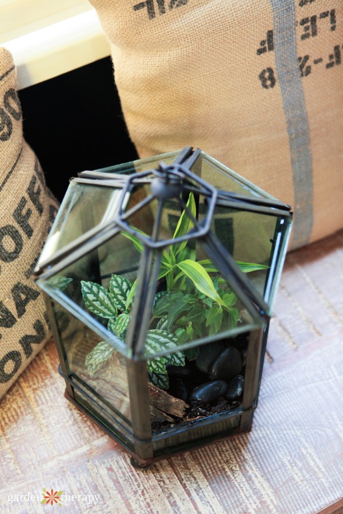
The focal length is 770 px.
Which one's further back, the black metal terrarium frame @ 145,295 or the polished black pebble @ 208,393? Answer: I think the polished black pebble.
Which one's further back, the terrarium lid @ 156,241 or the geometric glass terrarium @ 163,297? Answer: I think the geometric glass terrarium.
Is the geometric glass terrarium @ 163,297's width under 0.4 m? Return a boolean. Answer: True
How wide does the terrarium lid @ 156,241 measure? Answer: About 19 cm across.
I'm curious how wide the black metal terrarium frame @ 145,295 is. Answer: roughly 18 cm
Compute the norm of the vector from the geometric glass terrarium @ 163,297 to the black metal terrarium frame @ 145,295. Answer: Roughly 11 cm.
